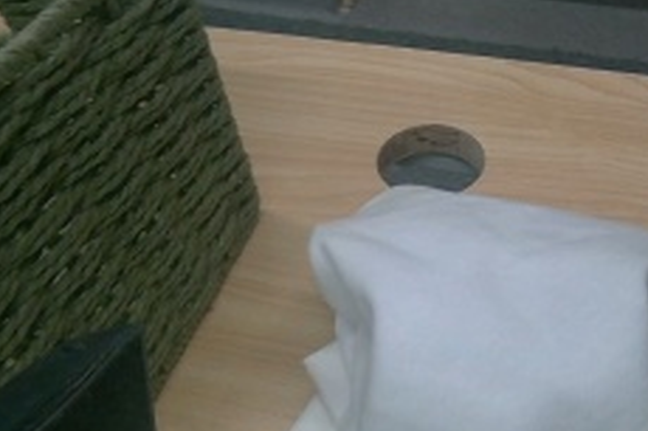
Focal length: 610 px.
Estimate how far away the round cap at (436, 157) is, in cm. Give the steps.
Physical size ≈ 5.0 cm
Opposite edges: (378, 157), (483, 157)
Apparent size = 483 - 378 = 105 px
Depth = focal length · physical size / apparent size = 610 · 5.0 / 105 = 29.0 cm
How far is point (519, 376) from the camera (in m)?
0.13
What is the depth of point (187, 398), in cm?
22.0
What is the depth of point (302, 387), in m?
0.22
